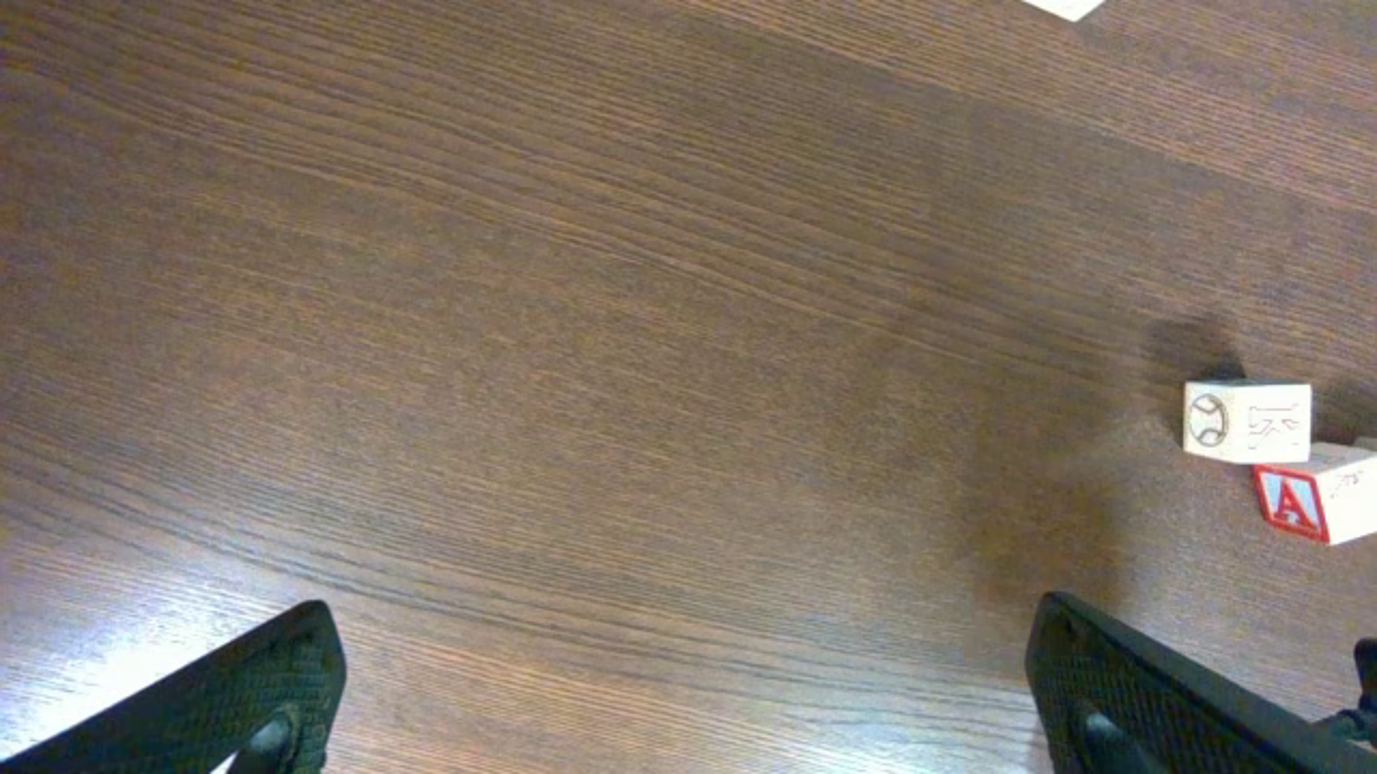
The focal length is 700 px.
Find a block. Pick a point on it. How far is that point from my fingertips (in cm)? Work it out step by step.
Where the fingertips would meet: at (683, 635), depth ~ 9.5 cm
Block: at (1244, 411), depth ~ 27.0 cm
Forward = object depth - fingertip depth = 27.0 - 9.5 = 17.5 cm
Right of the fingertips ~ 21.7 cm
Down from the fingertips ~ -2.5 cm
Distance = sqrt(forward**2 + right**2 + down**2) = sqrt(17.5**2 + 21.7**2 + (-2.5)**2) = 28.0 cm
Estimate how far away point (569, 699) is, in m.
0.295
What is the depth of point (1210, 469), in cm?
30.1
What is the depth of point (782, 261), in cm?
28.6
